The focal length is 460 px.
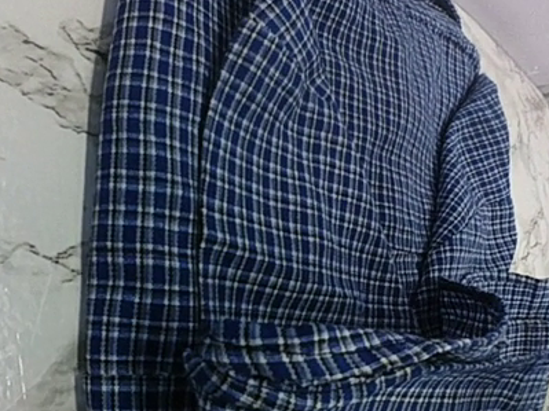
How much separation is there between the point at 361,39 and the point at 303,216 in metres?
0.105

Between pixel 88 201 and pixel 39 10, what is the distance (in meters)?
0.059

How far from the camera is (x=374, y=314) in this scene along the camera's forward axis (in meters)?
0.175

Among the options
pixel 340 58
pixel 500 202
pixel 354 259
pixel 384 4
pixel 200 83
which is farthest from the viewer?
pixel 500 202

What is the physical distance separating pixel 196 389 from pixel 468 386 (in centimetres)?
10.8

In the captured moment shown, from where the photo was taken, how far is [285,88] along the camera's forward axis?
0.485ft

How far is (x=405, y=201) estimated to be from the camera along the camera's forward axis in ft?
0.703

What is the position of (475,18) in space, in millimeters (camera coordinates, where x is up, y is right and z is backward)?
(203, 214, -441)

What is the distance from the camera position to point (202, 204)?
122 millimetres

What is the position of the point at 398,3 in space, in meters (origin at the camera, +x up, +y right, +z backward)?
(0.118, 0.072, -0.248)

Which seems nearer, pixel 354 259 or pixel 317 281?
pixel 317 281

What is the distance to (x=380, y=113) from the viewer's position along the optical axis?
20.4 centimetres

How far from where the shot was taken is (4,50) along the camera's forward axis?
0.347 feet

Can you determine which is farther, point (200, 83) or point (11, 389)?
point (200, 83)

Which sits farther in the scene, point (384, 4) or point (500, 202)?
point (500, 202)

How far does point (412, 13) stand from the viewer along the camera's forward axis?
256mm

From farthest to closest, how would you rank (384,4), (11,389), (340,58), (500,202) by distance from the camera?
(500,202)
(384,4)
(340,58)
(11,389)

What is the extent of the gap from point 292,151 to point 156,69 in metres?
0.055

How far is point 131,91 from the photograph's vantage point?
116 millimetres

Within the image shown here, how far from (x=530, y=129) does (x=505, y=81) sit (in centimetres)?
7.7

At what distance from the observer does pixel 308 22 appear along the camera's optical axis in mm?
153

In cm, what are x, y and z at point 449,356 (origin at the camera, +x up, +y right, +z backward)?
(-3.9, 4.7, -11.3)

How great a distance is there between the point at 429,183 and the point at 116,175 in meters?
0.187
